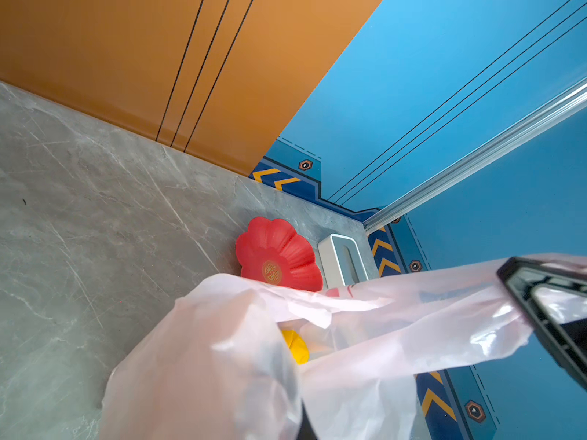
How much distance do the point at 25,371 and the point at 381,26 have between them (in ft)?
2.573

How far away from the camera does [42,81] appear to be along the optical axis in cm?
46.1

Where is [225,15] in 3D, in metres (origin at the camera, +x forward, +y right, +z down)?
(0.436, -0.127, -0.349)

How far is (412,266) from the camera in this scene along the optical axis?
942 mm

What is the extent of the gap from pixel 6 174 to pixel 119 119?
248 mm

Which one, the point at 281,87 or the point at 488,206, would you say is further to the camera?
the point at 488,206

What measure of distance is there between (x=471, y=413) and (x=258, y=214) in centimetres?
77.6

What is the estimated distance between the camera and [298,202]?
84.9cm

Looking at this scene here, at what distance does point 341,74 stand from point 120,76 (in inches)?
18.73

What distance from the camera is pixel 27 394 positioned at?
0.291 metres

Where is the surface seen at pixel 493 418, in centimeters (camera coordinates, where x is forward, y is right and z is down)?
(69.6, 51.3, 48.1)

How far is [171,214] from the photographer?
530 mm

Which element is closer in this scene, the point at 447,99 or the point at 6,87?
the point at 6,87

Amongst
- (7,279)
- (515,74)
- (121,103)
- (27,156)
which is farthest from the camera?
(515,74)

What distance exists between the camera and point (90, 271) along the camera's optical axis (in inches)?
15.35

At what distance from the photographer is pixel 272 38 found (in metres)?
0.480

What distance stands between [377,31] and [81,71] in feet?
1.980

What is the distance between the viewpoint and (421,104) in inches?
26.20

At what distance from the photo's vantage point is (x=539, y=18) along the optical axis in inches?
21.10

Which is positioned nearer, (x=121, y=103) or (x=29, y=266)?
(x=29, y=266)

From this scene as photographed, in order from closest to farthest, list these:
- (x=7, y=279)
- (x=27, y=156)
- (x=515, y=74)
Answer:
(x=7, y=279) → (x=27, y=156) → (x=515, y=74)

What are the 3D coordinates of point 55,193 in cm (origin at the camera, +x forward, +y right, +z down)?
(40.5, -42.7, -4.4)

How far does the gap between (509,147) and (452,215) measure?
0.233m
